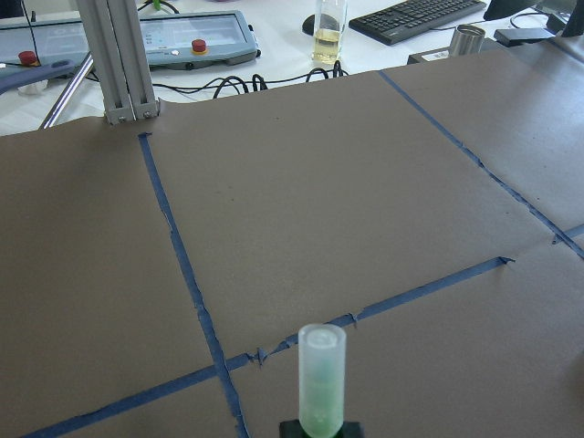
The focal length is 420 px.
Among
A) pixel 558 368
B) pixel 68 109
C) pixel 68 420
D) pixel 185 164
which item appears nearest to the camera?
pixel 68 420

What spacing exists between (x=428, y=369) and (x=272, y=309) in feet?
0.464

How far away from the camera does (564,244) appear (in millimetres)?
458

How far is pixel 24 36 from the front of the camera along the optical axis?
0.888 m

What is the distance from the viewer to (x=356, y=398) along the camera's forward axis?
333 millimetres

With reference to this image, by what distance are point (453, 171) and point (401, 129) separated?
102 mm

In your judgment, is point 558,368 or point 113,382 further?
point 558,368

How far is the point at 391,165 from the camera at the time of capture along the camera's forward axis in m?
0.538

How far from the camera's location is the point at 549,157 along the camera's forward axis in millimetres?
567

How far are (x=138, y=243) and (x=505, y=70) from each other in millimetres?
671

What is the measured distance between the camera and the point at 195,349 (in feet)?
1.165

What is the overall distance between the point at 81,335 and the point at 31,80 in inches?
20.11

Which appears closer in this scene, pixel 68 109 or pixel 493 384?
pixel 493 384

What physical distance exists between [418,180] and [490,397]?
0.264 m

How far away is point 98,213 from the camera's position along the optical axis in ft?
1.499

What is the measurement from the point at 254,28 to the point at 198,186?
696mm

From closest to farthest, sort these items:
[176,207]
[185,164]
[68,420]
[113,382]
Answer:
[68,420] < [113,382] < [176,207] < [185,164]

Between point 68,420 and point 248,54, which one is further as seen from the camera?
point 248,54

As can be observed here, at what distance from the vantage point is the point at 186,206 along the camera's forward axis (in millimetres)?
470

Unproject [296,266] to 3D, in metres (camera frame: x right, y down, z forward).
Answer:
(0.004, 0.045, 0.419)

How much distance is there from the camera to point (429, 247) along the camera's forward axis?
44.5 cm

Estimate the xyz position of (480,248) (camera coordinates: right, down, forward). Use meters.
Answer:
(0.199, 0.029, 0.448)

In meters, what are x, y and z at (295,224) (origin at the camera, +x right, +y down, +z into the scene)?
(0.003, 0.003, 0.459)
